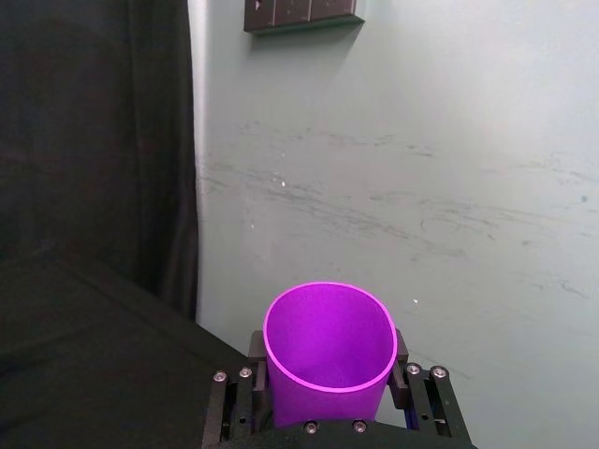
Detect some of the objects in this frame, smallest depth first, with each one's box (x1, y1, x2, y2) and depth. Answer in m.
- black cloth: [0, 255, 246, 449]; 0.443 m
- black cloth: [0, 0, 198, 319]; 0.764 m

